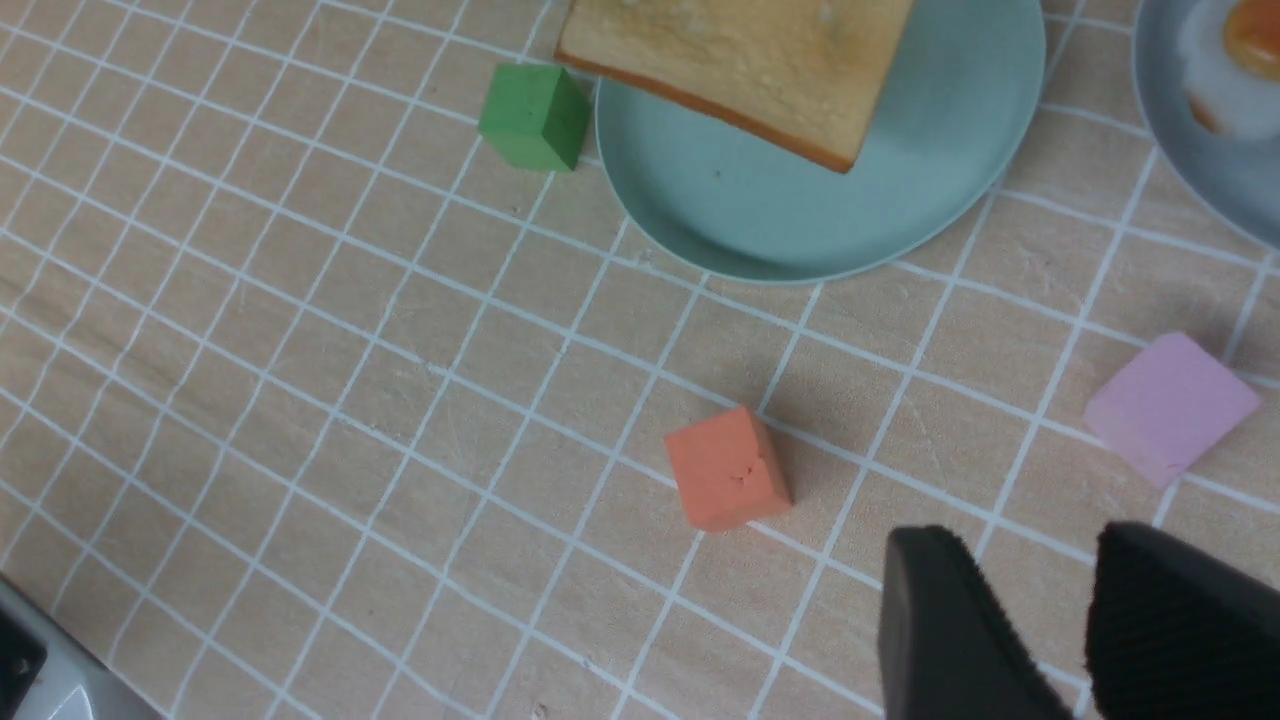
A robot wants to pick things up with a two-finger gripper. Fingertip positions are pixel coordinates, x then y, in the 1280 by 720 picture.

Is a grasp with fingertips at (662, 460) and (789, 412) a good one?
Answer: Yes

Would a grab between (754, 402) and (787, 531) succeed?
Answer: Yes

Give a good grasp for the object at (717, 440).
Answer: [[670, 500], [807, 450]]

